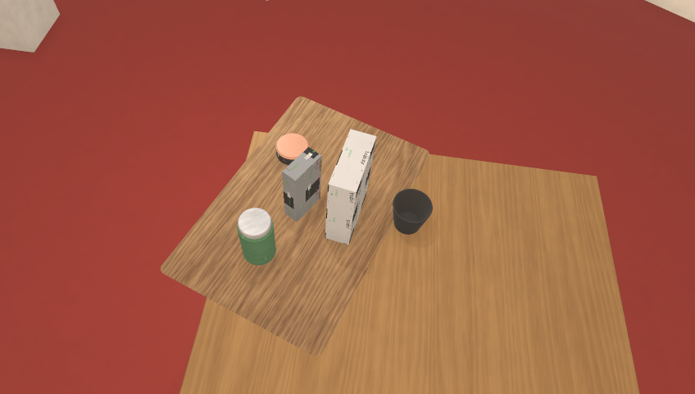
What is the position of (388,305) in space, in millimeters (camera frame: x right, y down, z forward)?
(88, 236, 1093)

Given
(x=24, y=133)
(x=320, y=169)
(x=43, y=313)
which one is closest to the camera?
(x=320, y=169)

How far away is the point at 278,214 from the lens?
1.200m

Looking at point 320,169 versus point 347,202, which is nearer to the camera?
point 347,202

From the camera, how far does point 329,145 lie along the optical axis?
1.325 metres

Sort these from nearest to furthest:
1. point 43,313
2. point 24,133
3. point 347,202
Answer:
point 347,202
point 43,313
point 24,133

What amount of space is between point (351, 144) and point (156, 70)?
1.587 meters

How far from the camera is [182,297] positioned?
5.612ft

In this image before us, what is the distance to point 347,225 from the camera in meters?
1.094

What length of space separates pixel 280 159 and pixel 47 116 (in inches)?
54.58

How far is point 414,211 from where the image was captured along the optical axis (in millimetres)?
1215

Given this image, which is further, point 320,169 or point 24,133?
point 24,133

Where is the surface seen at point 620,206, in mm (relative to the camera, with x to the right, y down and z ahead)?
(1109, 38, 2041)

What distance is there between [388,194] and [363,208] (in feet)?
0.255

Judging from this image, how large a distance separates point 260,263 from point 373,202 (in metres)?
0.315

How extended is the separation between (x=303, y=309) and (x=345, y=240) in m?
0.183

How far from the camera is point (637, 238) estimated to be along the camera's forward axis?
1.962 metres

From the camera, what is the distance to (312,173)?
43.48 inches

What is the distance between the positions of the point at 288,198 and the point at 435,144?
3.828 feet

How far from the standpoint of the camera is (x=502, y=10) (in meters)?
2.700

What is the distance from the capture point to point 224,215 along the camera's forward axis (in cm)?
118.9

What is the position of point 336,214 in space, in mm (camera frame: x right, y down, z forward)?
(-24, 38, 1073)
